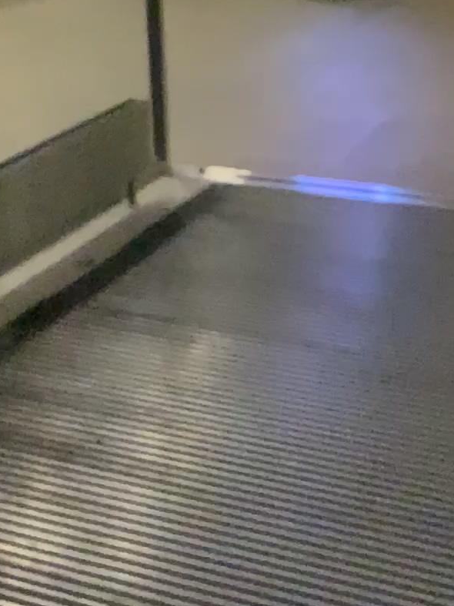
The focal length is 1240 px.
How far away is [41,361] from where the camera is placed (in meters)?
3.53

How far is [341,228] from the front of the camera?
4.35 metres

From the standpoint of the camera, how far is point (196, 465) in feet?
9.87

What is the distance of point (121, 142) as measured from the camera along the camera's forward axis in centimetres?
464

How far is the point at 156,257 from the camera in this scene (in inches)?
165

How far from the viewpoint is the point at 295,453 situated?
304cm

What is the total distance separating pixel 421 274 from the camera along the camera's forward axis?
3.98 m
